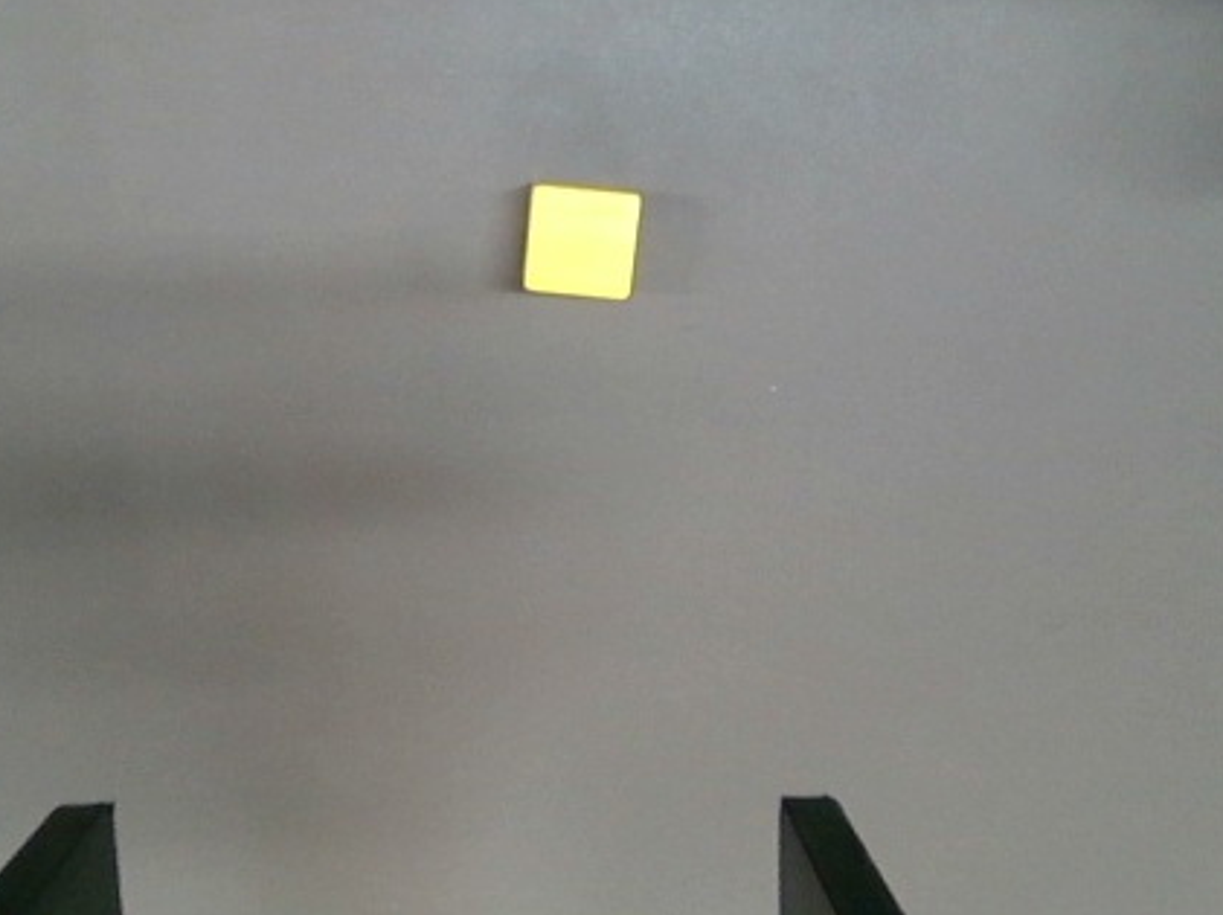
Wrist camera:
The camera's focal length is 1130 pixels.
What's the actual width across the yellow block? 2.0 inches.
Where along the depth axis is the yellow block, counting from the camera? 20.6 inches.
